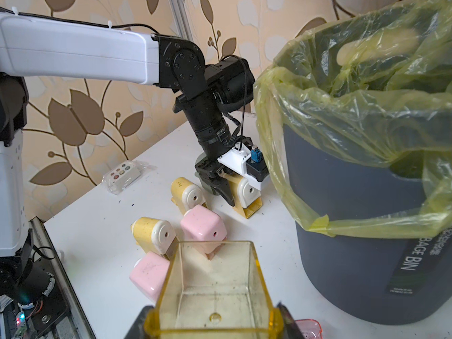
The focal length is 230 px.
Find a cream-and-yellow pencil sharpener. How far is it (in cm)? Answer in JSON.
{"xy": [189, 197], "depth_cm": 45.8}
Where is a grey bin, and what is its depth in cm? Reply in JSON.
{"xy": [349, 265], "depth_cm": 23.4}
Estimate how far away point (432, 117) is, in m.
0.111
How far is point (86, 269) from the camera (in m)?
0.495
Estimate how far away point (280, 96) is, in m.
0.169
